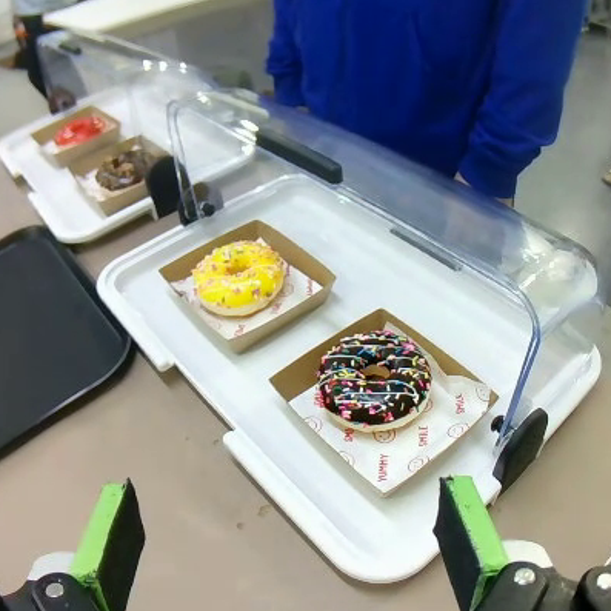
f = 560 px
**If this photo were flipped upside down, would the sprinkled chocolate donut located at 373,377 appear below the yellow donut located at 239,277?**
No.

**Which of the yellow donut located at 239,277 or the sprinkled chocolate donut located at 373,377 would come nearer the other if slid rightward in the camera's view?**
The yellow donut.

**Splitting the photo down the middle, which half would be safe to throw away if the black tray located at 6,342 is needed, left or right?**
Right.

